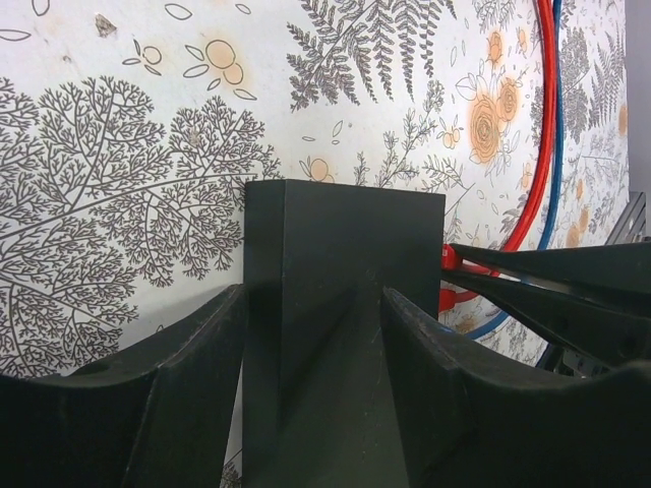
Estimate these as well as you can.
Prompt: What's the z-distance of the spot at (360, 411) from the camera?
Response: 0.165 meters.

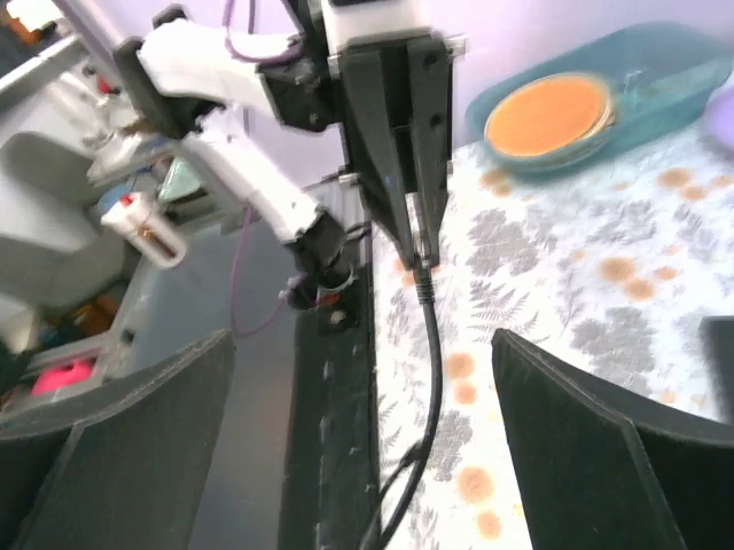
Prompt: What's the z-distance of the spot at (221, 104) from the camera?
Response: 0.549 meters.

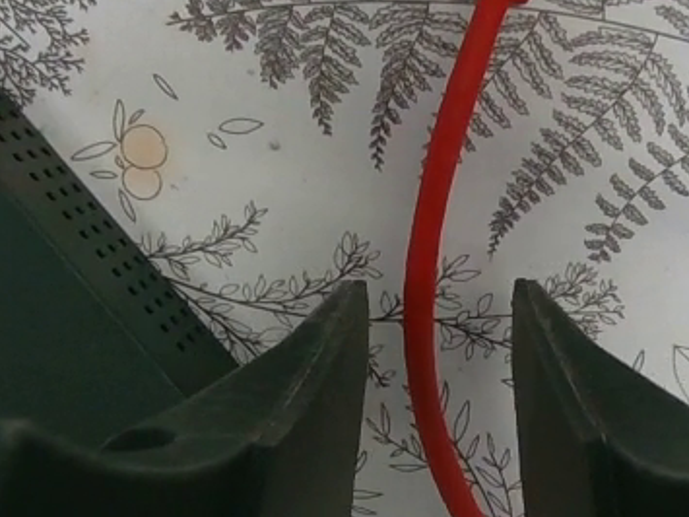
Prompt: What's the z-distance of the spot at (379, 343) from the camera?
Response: 0.172 meters.

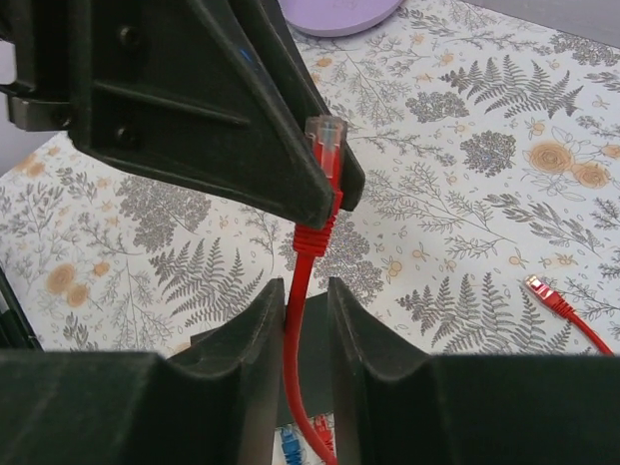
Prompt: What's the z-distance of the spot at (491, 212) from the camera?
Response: 0.392 meters.

